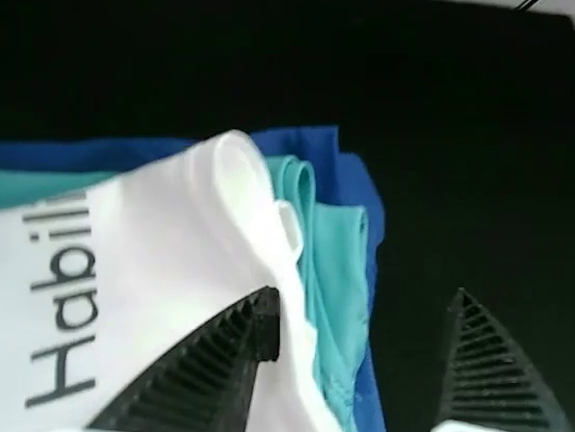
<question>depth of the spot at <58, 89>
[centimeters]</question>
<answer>25.1 cm.</answer>
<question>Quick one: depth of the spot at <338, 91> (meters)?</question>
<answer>0.305 m.</answer>
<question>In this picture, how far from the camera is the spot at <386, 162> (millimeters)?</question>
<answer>301 mm.</answer>
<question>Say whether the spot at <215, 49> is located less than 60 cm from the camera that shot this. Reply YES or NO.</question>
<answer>YES.</answer>
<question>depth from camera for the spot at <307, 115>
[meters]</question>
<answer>0.293 m.</answer>
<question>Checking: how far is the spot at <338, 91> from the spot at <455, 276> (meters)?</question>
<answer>0.139 m.</answer>
